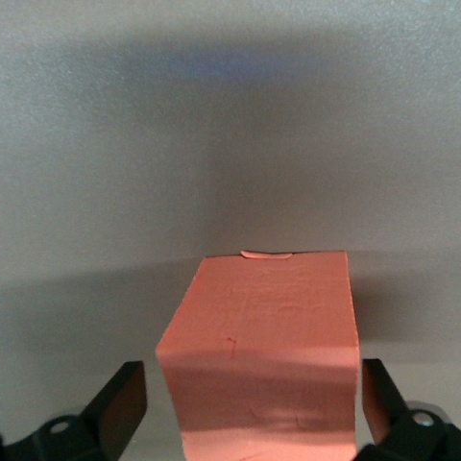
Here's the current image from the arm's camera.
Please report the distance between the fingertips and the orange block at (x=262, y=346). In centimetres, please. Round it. approximately 6 cm
